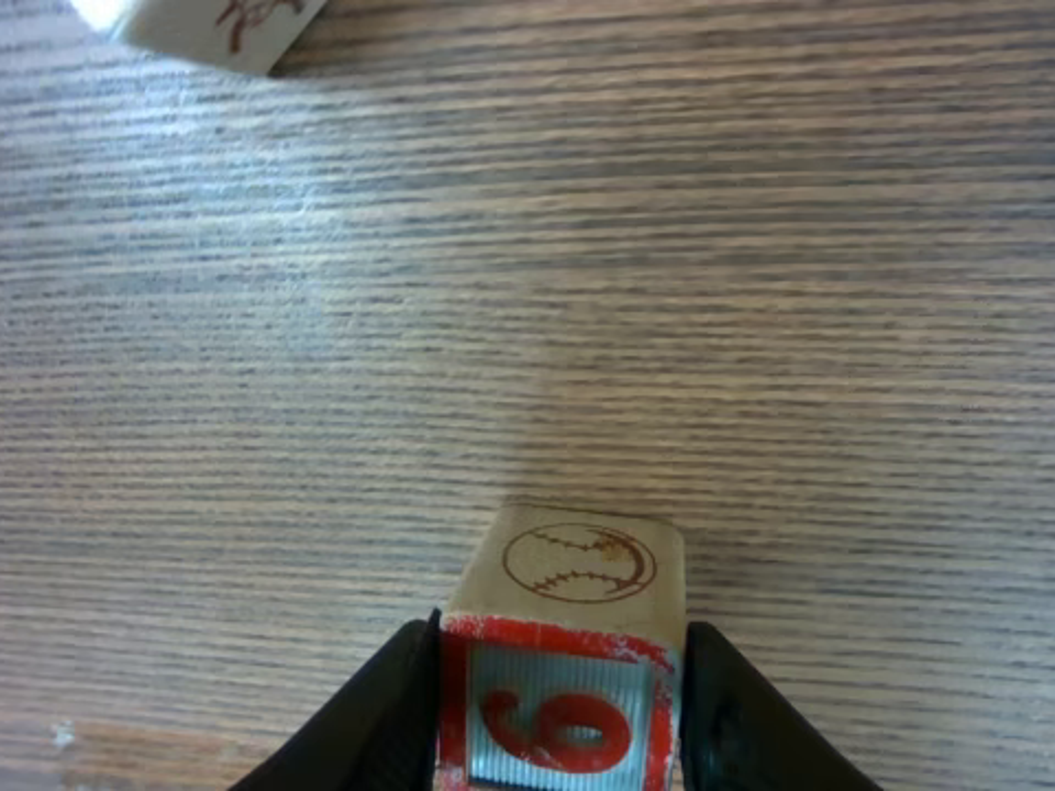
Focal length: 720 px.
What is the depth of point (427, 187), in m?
0.103
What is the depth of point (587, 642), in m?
0.083
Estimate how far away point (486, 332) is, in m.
0.108
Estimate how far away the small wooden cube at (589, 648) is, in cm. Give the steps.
Actual span: about 2.8 cm
Opposite edges: (442, 646), (681, 650)
Apparent span = sqrt((681 - 442)^2 + (650 - 646)^2) = 239 px
Distance from the camera = focal length * actual span / apparent span = 720 * 2.8 / 239 = 8.4 cm
